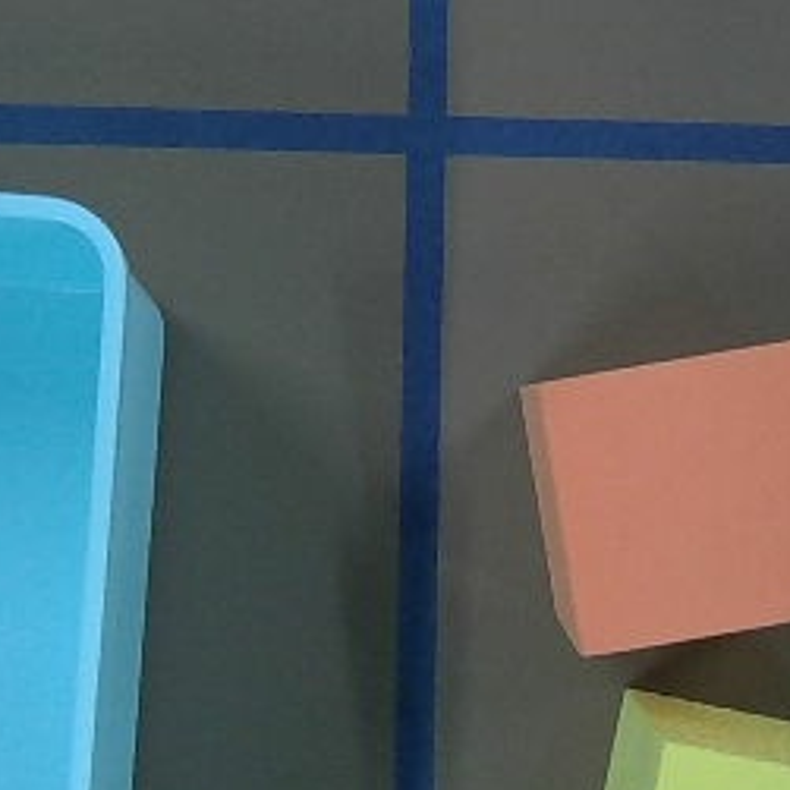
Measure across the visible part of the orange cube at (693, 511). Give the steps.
Physical size ≈ 6.0 cm
Edges: (669, 362), (714, 632)
Size in pixels = √((714 − 669)² + (632 − 362)²) = 274 px
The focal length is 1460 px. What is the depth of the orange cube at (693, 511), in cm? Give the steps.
Depth = focal length × physical size ÷ size in pixels = 1460 × 6.0 ÷ 274 = 32.0 cm
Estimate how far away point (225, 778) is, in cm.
37.6
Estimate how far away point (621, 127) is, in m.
0.379
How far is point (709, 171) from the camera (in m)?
0.379
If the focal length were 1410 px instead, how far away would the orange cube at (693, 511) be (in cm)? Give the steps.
Depth = focal length × physical size ÷ size in pixels = 1410 × 6.0 ÷ 274 = 30.9 cm
